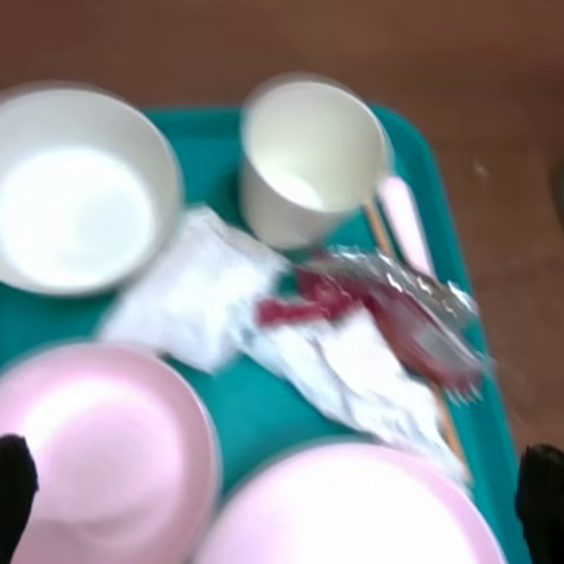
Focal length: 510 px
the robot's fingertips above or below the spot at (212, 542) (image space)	above
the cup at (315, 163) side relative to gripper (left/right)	right
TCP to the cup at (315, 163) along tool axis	10 inches
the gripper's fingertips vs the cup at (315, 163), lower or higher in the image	lower
